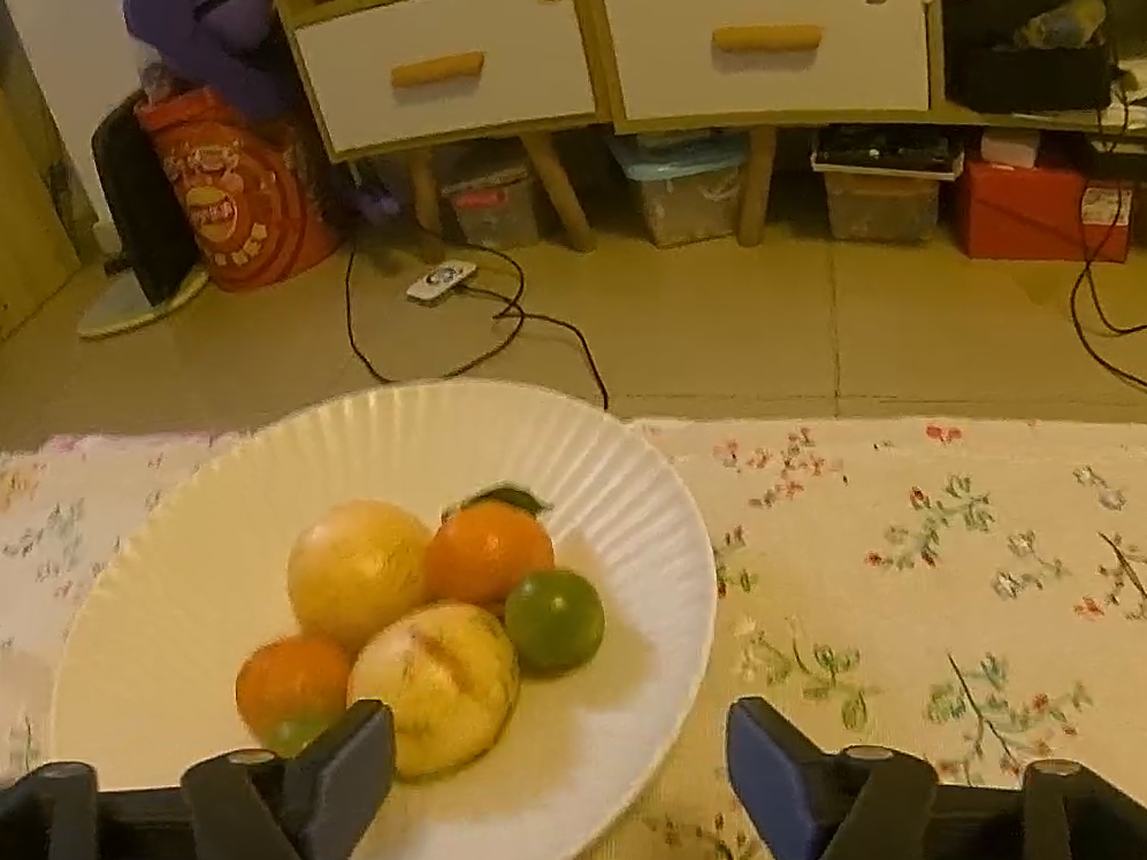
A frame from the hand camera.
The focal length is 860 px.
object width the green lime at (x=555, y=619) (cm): 3
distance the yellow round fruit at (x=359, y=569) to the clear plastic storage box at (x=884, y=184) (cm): 92
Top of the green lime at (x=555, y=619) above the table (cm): 4
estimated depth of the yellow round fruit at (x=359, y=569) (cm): 25
